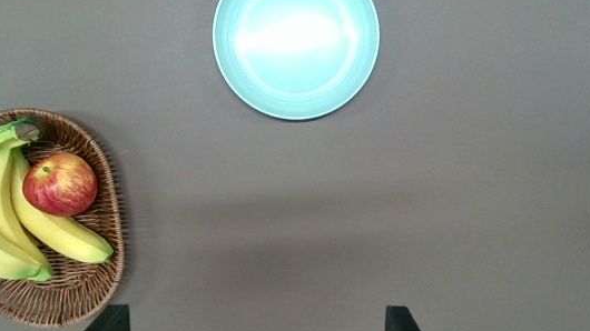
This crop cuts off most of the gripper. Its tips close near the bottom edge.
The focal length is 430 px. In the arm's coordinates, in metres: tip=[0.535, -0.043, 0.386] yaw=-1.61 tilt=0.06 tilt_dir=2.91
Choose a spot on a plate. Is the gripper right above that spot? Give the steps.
Plate: pixel (296, 24)
Spot straight below the gripper: (281, 157)
Gap right in the picture ≈ 0.021 m
Gap up in the picture ≈ 0.163 m
Picture right, in the arm's axes = (cos(yaw), sin(yaw)) = (cos(-1.61), sin(-1.61)) = (-0.039, -0.999)
Picture up, in the arm's axes = (-sin(yaw), cos(yaw)) = (0.999, -0.039)
Move = gap right × picture right + gap up × picture up = 0.021 × (-0.039, -0.999) + 0.163 × (0.999, -0.039) = (0.162, -0.027) m
Target = tip + move = (0.535, -0.043) + (0.162, -0.027) = (0.697, -0.070) m
Distance to move = √(0.162² + (-0.027)²) = 0.164 m
Lined up (within 0.02 m)? 0.164 ≥ 0.02, so no
